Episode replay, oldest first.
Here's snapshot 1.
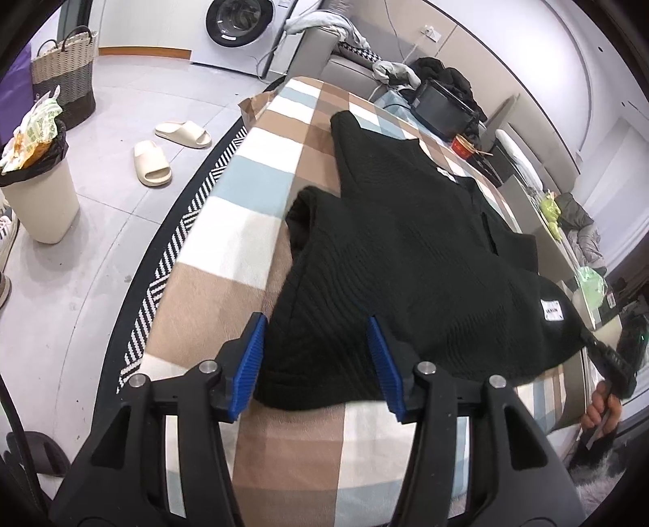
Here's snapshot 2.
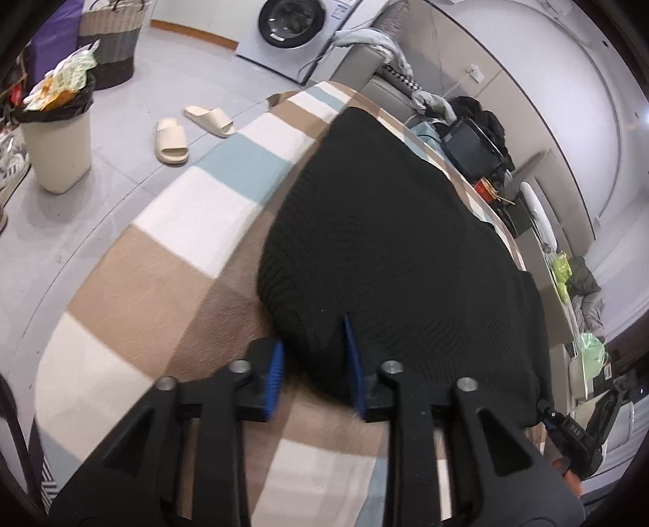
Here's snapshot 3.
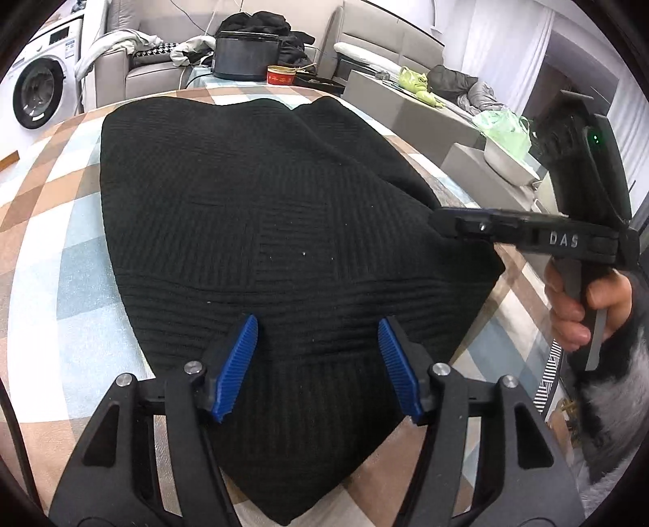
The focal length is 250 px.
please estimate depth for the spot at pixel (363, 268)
approximately 15.3 centimeters

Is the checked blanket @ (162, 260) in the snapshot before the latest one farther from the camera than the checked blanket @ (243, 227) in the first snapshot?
no

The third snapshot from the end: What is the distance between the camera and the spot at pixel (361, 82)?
approximately 133.1 centimeters

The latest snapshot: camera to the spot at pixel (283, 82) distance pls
approximately 84.7 centimeters

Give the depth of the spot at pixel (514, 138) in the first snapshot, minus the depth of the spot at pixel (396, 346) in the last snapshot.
190.8 centimeters

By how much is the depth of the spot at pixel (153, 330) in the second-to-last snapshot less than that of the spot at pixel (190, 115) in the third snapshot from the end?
96.2 centimeters

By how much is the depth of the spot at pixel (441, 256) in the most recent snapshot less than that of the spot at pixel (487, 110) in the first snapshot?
195.6 centimeters

